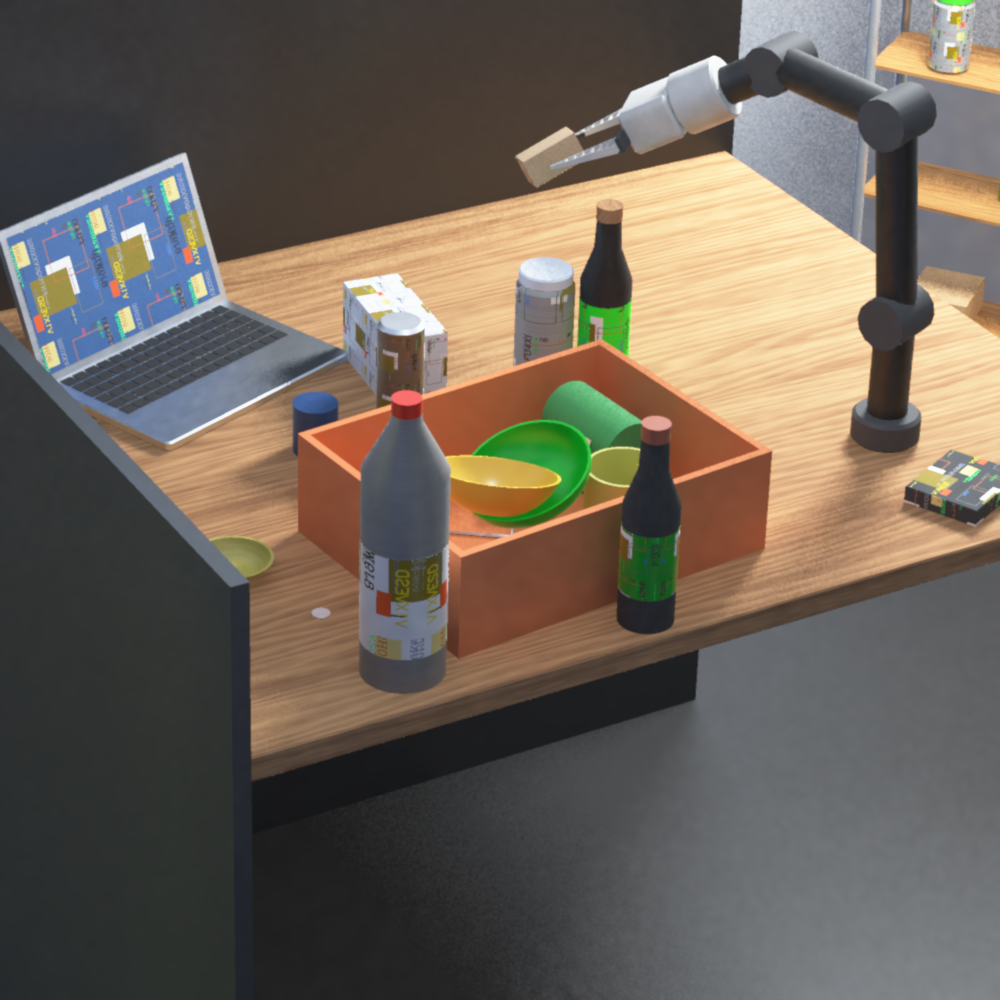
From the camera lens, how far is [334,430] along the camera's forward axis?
3.68m

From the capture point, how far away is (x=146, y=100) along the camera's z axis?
411.8cm

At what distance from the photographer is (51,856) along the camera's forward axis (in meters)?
3.89

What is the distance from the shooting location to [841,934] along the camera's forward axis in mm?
4576

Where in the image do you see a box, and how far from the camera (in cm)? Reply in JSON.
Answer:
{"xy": [548, 156], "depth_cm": 407.2}

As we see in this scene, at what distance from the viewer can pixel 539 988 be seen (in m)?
4.46

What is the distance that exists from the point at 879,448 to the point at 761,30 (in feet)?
7.33

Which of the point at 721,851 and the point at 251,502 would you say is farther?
the point at 721,851

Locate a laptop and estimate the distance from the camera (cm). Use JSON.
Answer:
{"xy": [148, 312], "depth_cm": 407.7}

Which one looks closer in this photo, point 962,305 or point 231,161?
point 231,161

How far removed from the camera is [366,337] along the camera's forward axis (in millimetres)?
3988

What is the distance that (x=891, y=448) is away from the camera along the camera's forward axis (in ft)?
12.80

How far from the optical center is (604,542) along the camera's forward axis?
357.0 cm

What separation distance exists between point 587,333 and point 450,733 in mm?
1020

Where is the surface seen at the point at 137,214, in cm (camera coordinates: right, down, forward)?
(-42.4, -33.4, 406.3)

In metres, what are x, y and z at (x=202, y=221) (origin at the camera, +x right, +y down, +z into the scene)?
(-0.354, -0.331, 4.137)

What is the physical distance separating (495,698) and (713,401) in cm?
65.7

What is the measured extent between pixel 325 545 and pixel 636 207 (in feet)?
3.10

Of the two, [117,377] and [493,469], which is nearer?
[493,469]
